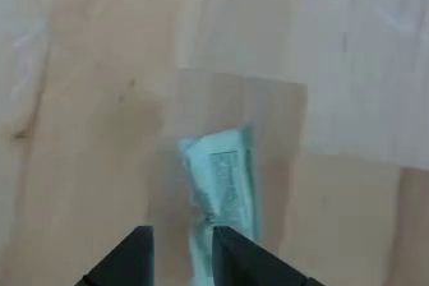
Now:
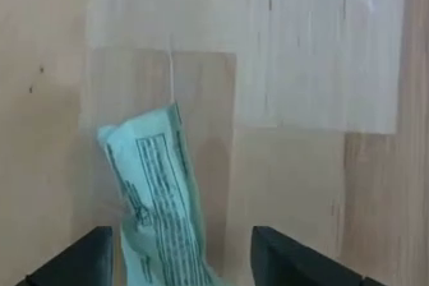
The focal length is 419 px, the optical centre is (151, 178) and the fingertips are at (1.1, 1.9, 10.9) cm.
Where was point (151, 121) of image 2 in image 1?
[225, 139]
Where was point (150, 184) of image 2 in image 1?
[219, 194]
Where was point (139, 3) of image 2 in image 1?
[224, 32]
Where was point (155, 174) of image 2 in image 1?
[224, 186]
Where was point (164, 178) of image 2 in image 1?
[232, 190]
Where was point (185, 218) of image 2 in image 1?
[248, 227]
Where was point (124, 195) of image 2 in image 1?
[196, 202]
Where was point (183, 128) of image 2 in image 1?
[253, 147]
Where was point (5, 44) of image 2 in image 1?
[103, 57]
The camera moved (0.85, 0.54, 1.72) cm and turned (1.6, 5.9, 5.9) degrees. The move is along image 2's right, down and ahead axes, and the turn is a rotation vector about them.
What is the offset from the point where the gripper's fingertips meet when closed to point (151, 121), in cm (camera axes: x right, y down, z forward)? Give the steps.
Match in image 1: (225, 139)
Lens distortion: small
With the camera's turn undone = (225, 139) rotated by (-1.6, -5.9, -5.9) degrees = (177, 146)
Disparity in x = 177 - 151 = 26 px
Pixels from centre = 177 - 151 = 26 px
Depth = (focal length · move right - pixels from centre · move ahead) / disparity = (419 · 0.85 - 26 · 1.72) / 26 = (356.15 - 44.72) / 26 = 311.43 / 26 = 12.0 cm
Right of the camera = (x - centre x) · depth / focal length = (151 - 151) · 12.0 / 419 = 0.0 cm
Down from the camera = (y - centre y) · depth / focal length = (121 - 178) · 12.0 / 419 = -1.6 cm
Offset = (right, down, depth) - fingertips = (0.0, -1.6, 12.0) - (1.1, 1.9, 10.9) = (-1.1, -3.5, 1.1) cm
If I closed now, would that point be between the fingertips? no
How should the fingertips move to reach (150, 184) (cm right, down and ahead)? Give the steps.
Match in image 1: (219, 194)
Lens distortion: small
With the camera's turn undone = (219, 194) rotated by (-1.6, -5.9, -5.9) degrees = (177, 201)
Disparity in x = 177 - 150 = 27 px
Pixels from centre = 177 - 151 = 26 px
Depth = (focal length · move right - pixels from centre · move ahead) / disparity = (419 · 0.85 - 26 · 1.72) / 27 = (356.15 - 44.72) / 27 = 311.43 / 27 = 11.5 cm
Right of the camera = (x - centre x) · depth / focal length = (150 - 151) · 11.5 / 419 = 0.0 cm
Down from the camera = (y - centre y) · depth / focal length = (184 - 178) · 11.5 / 419 = 0.2 cm
Offset = (right, down, depth) - fingertips = (0.0, 0.2, 11.5) - (1.1, 1.9, 10.9) = (-1.1, -1.7, 0.6) cm
If I closed now, would that point be between the fingertips? maybe
